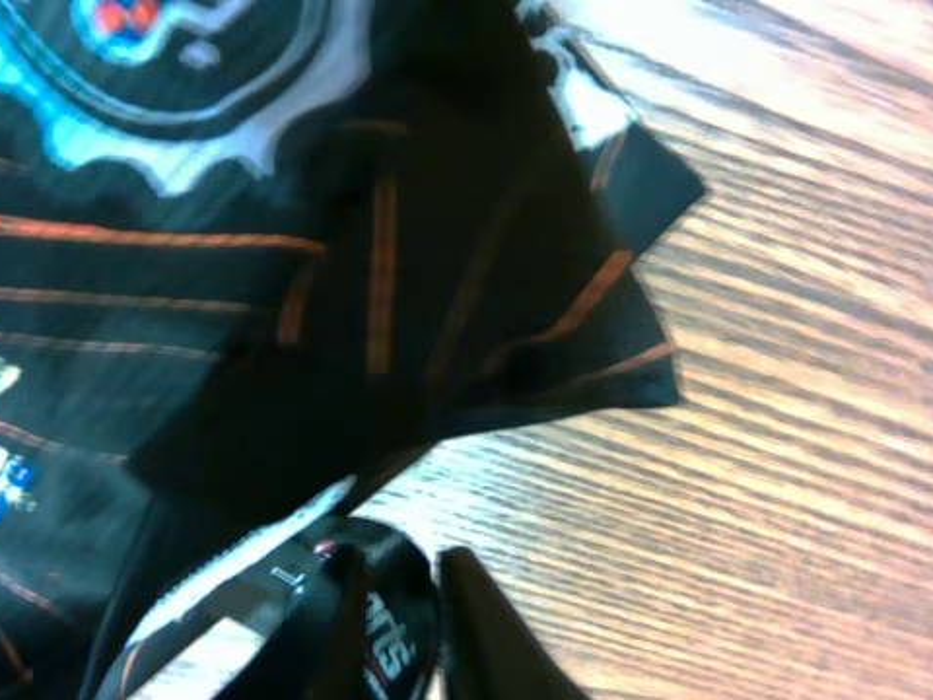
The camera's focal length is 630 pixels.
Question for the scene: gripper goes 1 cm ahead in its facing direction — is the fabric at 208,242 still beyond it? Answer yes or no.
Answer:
Yes
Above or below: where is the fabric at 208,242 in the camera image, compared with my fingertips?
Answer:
Above
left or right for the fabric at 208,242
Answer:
left
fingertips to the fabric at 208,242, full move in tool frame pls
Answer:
3.1 cm to the left; 4.4 cm up; 2.7 cm forward
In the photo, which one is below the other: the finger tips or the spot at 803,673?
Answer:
The spot at 803,673
